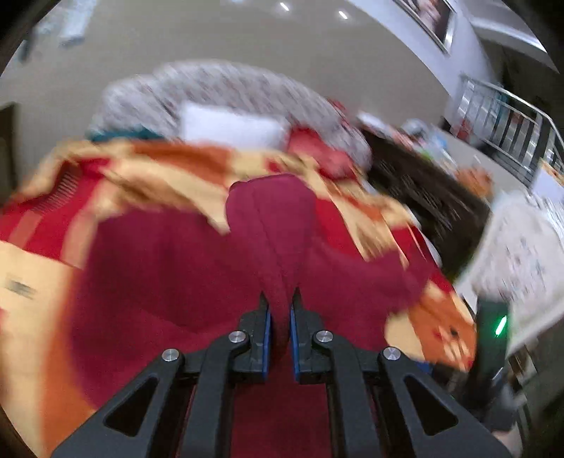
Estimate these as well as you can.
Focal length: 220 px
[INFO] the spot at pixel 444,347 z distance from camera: 28.9cm
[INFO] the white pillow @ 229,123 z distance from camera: 67.7cm
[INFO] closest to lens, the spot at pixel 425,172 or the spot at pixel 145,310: The spot at pixel 145,310
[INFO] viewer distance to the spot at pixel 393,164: 111.5cm
